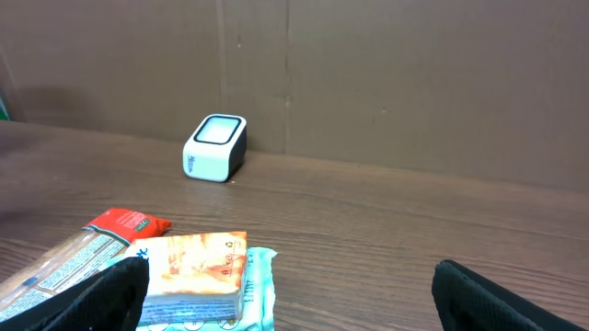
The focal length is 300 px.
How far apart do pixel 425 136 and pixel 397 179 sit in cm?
10.1

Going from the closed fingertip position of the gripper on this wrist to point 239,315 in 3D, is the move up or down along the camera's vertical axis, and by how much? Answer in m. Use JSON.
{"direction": "down", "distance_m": 0.049}

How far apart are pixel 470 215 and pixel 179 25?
64.2 centimetres

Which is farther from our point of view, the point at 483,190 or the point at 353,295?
the point at 483,190

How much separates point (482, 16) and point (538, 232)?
34.3 centimetres

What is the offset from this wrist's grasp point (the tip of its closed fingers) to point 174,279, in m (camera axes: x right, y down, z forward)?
(-0.064, 0.028, 0.066)

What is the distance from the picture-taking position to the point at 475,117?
0.536 metres

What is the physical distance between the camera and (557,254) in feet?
1.262

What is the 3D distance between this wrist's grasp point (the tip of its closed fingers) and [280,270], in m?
0.267

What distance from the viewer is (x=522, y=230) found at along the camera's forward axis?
1.410ft

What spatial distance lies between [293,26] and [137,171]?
0.400 metres

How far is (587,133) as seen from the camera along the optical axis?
0.504m

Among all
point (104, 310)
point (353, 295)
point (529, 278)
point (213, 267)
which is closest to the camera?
point (104, 310)

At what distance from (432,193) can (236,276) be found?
44.9 centimetres

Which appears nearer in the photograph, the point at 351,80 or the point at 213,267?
the point at 213,267

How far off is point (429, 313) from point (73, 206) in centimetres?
50.5

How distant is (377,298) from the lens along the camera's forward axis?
0.314 metres

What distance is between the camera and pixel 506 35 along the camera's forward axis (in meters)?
0.476

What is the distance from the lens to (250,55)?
1.946 feet

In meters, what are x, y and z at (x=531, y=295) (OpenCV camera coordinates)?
(0.261, 0.144, 0.323)

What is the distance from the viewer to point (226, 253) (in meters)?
0.180

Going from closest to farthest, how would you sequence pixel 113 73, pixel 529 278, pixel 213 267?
pixel 213 267 < pixel 529 278 < pixel 113 73

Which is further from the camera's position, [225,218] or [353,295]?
[225,218]

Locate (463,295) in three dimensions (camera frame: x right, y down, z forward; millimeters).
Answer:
(45, 35, 78)

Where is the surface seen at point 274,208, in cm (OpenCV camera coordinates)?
(-2.7, 6.8, 46.3)

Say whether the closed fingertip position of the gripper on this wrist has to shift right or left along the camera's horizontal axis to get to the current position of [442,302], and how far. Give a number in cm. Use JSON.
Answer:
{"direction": "right", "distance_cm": 4.6}

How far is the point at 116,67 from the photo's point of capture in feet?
2.249
